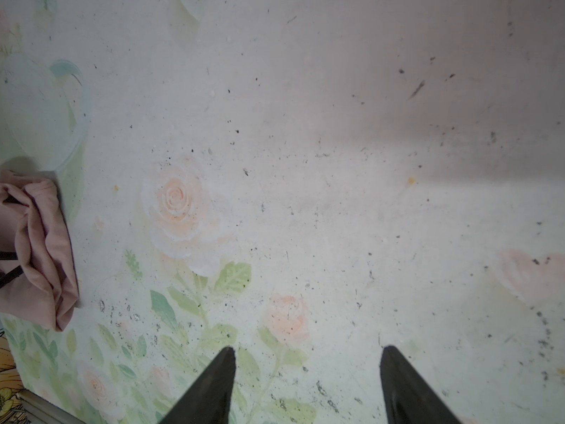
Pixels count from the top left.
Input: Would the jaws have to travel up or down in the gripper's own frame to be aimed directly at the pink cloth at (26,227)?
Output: down
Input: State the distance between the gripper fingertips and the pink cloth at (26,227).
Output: roughly 43.6 cm
